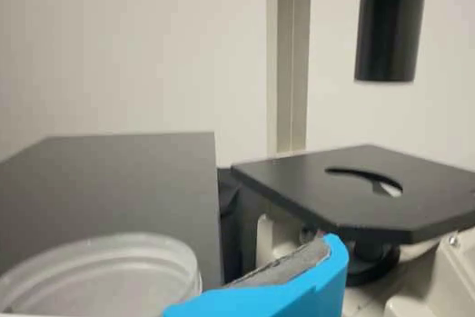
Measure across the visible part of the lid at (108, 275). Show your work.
Real size ≈ 9.9 cm
Edges: (8, 272), (200, 278)
Size in pixels = √((200 − 8)² + (278 − 272)²) = 192 px
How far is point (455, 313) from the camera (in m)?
0.250
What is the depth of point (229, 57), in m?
0.917
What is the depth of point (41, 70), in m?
0.893
